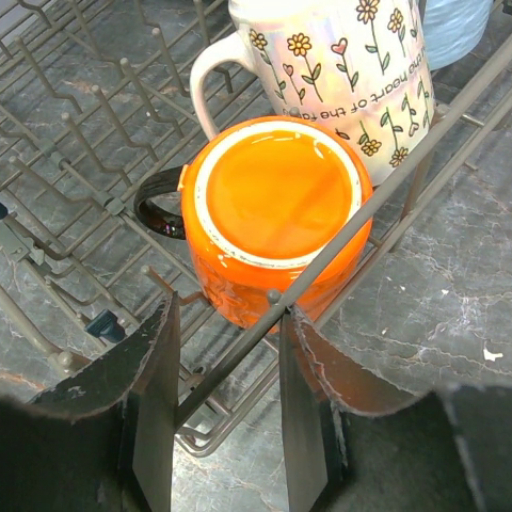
Considering only the image's vertical axis, the way the orange mug located at 273,186 lies from the white patterned mug located at 333,52 is down.
Direction to move the gripper sideways, toward the white patterned mug located at 333,52: right.
Relative to the orange mug located at 273,186, the gripper is on the left.
